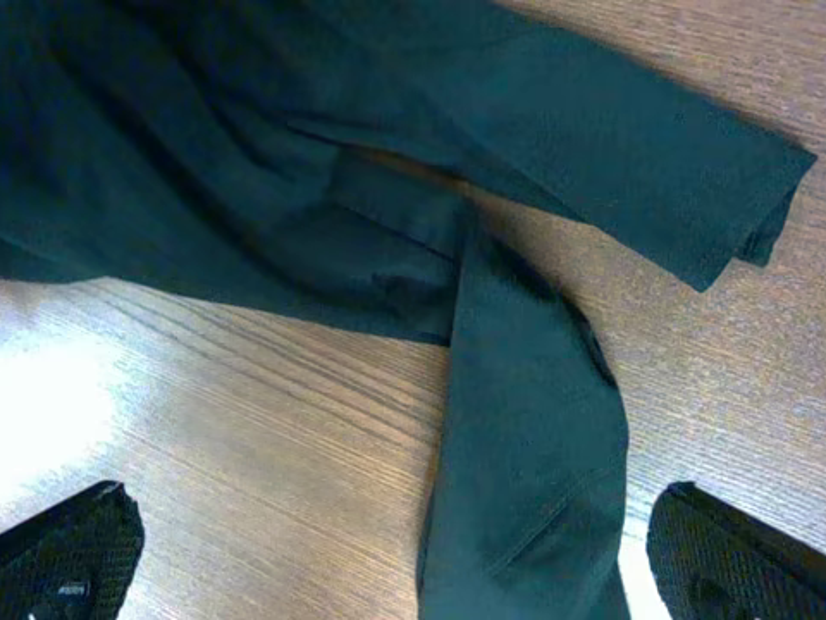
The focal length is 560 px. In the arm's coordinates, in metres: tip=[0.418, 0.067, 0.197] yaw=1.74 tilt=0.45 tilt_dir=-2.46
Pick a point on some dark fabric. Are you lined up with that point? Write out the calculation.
Dark fabric: at (147, 128)
Going straight down, the gripper lands at: (483, 364)
Error right in the image ≈ -0.200 m
Error up in the image ≈ 0.132 m
Image right, in the arm's axes = (cos(yaw), sin(yaw)) = (cos(1.74), sin(1.74)) = (-0.168, 0.986)
Image up, in the arm's axes = (-sin(yaw), cos(yaw)) = (-0.986, -0.168)
Move = error right × image right + error up × image up = -0.200 × (-0.168, 0.986) + 0.132 × (-0.986, -0.168) = (-0.097, -0.219) m
Target = tip + move = (0.418, 0.067) + (-0.097, -0.219) = (0.321, -0.152) m
Length of the move = √((-0.097)² + (-0.219)²) = 0.240 m
Lined up (within 0.02 m)? 0.240 ≥ 0.02, so no
